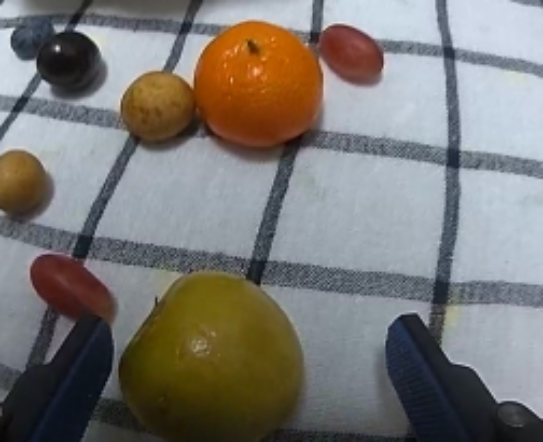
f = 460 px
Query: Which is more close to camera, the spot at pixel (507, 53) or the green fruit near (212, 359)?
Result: green fruit near (212, 359)
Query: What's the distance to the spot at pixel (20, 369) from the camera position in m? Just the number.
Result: 0.136
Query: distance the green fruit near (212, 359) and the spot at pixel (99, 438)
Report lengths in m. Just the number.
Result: 0.063
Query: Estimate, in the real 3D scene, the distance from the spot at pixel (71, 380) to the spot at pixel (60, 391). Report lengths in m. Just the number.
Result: 0.005
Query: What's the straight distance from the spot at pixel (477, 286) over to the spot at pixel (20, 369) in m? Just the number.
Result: 0.159
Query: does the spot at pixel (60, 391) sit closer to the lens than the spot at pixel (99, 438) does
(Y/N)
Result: Y
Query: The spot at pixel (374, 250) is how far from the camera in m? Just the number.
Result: 0.156
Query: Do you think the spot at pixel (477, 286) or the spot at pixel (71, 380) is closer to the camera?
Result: spot at pixel (71, 380)
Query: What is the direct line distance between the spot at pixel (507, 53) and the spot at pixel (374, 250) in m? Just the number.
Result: 0.121
